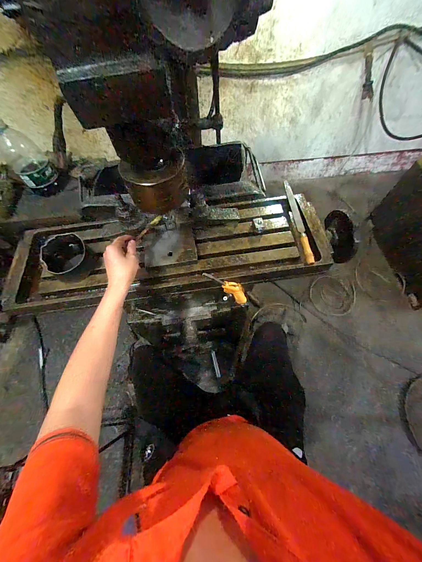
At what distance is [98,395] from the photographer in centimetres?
34.4

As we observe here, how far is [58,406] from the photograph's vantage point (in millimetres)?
298

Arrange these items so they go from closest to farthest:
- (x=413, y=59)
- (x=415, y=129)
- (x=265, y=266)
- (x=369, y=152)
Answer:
(x=265, y=266) < (x=413, y=59) < (x=415, y=129) < (x=369, y=152)

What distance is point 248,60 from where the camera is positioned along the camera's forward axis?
1177 mm

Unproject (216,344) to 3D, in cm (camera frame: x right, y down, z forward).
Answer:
(1.7, 19.7, 67.2)

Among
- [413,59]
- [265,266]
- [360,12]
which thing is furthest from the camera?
[413,59]

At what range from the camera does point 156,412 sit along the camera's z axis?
1.953ft

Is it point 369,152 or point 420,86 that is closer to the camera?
point 420,86

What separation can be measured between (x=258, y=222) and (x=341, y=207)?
5.986 feet

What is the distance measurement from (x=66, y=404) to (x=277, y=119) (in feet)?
6.04

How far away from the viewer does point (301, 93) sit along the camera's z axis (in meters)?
1.34

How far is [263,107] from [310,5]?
43.6 cm

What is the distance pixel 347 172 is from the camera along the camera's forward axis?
189.8 centimetres

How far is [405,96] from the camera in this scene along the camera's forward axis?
54.75 inches

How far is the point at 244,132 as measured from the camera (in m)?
1.49

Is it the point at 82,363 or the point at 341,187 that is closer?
the point at 82,363

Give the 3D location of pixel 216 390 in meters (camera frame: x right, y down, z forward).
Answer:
(0.015, 0.325, 0.640)

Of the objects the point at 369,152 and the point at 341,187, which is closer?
the point at 369,152

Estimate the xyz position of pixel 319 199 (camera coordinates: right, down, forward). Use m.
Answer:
(1.038, -0.781, 2.070)

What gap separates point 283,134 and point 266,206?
4.284 ft

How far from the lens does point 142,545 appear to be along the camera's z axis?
5.98 inches

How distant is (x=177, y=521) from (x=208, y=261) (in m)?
0.44

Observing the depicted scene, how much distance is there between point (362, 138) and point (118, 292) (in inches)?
80.88
